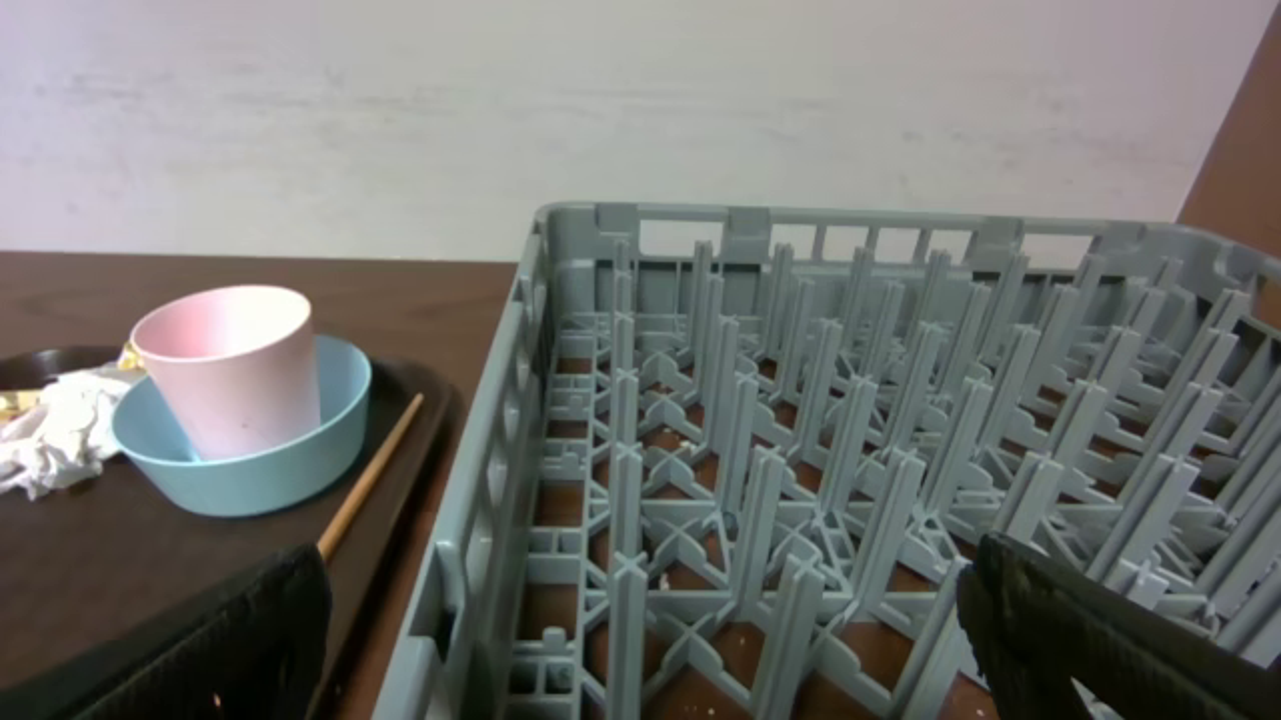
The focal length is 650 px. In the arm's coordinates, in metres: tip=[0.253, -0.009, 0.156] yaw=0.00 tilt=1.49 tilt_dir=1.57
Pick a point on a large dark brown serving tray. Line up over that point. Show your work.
Large dark brown serving tray: at (109, 553)
Where the gripper would land: below the picture
Gap right in the picture ≈ -0.239 m
Gap up in the picture ≈ 0.147 m
Picture right, in the arm's axes = (cos(yaw), sin(yaw)) = (cos(0.00), sin(0.00)) = (1.000, 0.000)
Picture up, in the arm's axes = (-sin(yaw), cos(yaw)) = (0.000, 1.000)
Move = gap right · picture right + gap up · picture up = -0.239 · (1.000, 0.000) + 0.147 · (0.000, 1.000) = (-0.239, 0.147) m
New position = tip + move = (0.253, -0.009) + (-0.239, 0.147) = (0.014, 0.138) m
Length of the move = √((-0.239)² + 0.147²) = 0.281 m
Lined up already (within 0.02 m)? 0.281 ≥ 0.02, so no
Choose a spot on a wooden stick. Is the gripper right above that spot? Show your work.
Wooden stick: at (341, 523)
Where the gripper would land: below the picture
Gap right in the picture ≈ -0.136 m
Gap up in the picture ≈ 0.160 m
Picture right, in the arm's axes = (cos(yaw), sin(yaw)) = (cos(0.00), sin(0.00)) = (1.000, 0.000)
Picture up, in the arm's axes = (-sin(yaw), cos(yaw)) = (0.000, 1.000)
Move = gap right · picture right + gap up · picture up = -0.136 · (1.000, 0.000) + 0.160 · (0.000, 1.000) = (-0.136, 0.160) m
New position = tip + move = (0.253, -0.009) + (-0.136, 0.160) = (0.117, 0.151) m
Length of the move = √((-0.136)² + 0.160²) = 0.210 m
Lined up (within 0.02 m)? 0.210 ≥ 0.02, so no
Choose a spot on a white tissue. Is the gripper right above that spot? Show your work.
White tissue: at (55, 441)
Where the gripper would land: below the picture
Gap right in the picture ≈ -0.296 m
Gap up in the picture ≈ 0.201 m
Picture right, in the arm's axes = (cos(yaw), sin(yaw)) = (cos(0.00), sin(0.00)) = (1.000, 0.000)
Picture up, in the arm's axes = (-sin(yaw), cos(yaw)) = (0.000, 1.000)
Move = gap right · picture right + gap up · picture up = -0.296 · (1.000, 0.000) + 0.201 · (0.000, 1.000) = (-0.296, 0.201) m
New position = tip + move = (0.253, -0.009) + (-0.296, 0.201) = (-0.043, 0.192) m
Length of the move = √((-0.296)² + 0.201²) = 0.358 m
Lined up (within 0.02 m)? 0.358 ≥ 0.02, so no
